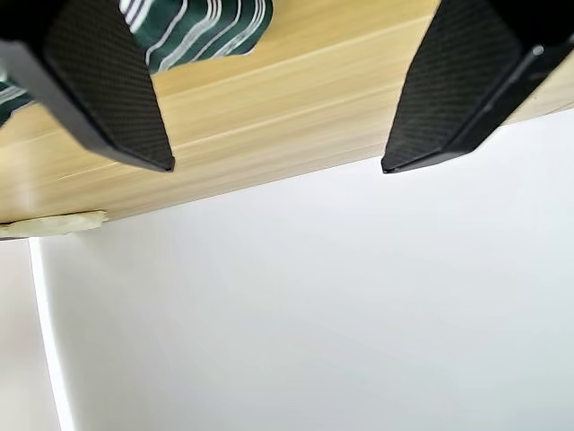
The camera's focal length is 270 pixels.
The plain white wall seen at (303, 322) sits 24 in from the camera.
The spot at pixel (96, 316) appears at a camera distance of 28 in.
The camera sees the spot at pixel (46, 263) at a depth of 30 in.
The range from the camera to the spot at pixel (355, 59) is 10 in.
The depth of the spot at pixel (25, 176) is 14 in.
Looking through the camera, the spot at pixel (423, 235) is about 23 in away.
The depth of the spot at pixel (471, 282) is 22 in.
